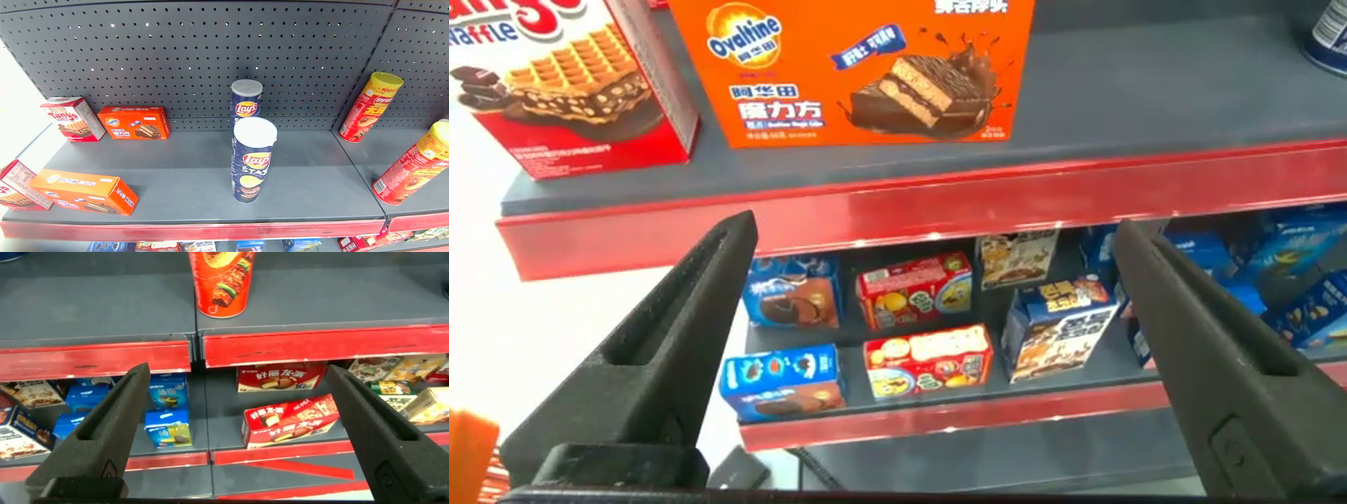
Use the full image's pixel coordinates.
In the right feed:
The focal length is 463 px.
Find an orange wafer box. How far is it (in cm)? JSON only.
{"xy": [856, 70], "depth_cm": 23.9}
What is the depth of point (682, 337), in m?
0.084
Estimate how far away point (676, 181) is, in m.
0.264
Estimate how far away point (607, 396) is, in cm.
7.1
